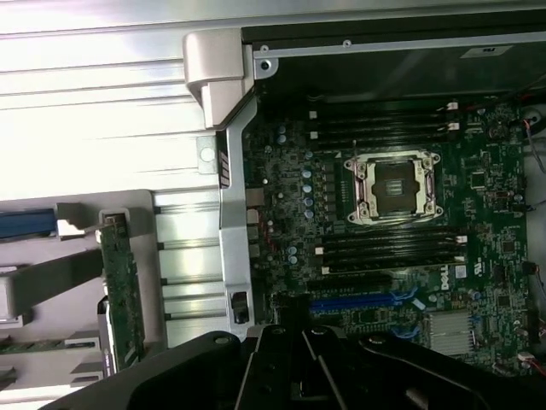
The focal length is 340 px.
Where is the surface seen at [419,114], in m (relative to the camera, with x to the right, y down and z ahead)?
(0.153, -0.098, 0.346)

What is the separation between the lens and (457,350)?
0.354 metres

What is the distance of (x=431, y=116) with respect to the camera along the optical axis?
346 mm

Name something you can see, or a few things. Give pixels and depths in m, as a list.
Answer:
- motherboard [341,213]: 0.350 m

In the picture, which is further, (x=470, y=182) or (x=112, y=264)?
(x=470, y=182)

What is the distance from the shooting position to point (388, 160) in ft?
1.142

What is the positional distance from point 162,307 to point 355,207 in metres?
0.235

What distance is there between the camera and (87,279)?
1.099ft

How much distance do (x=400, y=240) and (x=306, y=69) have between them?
8.20 inches

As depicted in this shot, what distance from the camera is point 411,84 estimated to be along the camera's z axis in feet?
1.014

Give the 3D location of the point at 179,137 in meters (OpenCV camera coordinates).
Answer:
(-0.100, -0.077, 0.363)

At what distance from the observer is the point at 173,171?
36.4 centimetres

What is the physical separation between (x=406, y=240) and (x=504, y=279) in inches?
4.57

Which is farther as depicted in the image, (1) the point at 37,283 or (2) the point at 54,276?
(2) the point at 54,276

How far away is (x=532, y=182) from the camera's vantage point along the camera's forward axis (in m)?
0.356

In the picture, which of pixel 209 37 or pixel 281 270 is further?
pixel 281 270

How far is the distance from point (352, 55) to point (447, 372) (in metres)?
0.185

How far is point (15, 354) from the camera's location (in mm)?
339
